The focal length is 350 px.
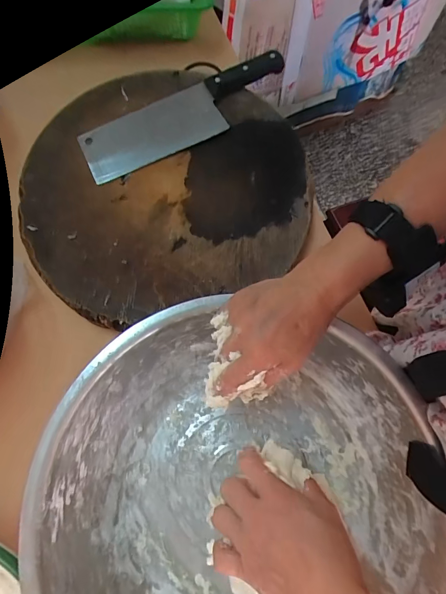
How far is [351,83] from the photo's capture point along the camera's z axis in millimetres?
1199

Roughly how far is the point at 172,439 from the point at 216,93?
17.35 inches

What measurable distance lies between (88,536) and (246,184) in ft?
1.367

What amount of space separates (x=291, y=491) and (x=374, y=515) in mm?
136

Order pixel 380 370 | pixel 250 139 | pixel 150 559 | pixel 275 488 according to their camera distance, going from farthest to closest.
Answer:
1. pixel 250 139
2. pixel 150 559
3. pixel 380 370
4. pixel 275 488

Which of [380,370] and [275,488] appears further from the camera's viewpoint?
[380,370]

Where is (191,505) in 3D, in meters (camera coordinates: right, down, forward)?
(-0.033, 0.218, 0.365)

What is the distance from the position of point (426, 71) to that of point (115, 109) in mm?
1569

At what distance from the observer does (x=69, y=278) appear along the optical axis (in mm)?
399

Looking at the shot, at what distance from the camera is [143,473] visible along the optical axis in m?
0.373

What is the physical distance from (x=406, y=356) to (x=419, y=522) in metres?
0.145

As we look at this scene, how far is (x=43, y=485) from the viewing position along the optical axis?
10.93 inches

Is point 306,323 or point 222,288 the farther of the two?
point 222,288

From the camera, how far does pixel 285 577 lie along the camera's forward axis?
0.245 metres

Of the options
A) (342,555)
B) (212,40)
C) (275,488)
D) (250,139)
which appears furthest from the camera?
(212,40)

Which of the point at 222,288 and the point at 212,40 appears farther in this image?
the point at 212,40

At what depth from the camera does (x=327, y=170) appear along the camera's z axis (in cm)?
134.6

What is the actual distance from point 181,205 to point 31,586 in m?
0.372

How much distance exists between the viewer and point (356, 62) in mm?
1115

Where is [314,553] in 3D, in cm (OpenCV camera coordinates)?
(6.4, 17.9, 24.3)

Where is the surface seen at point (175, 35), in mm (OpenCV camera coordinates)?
(-77, -429, 572)

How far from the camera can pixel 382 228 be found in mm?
268

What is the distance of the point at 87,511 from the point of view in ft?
1.068
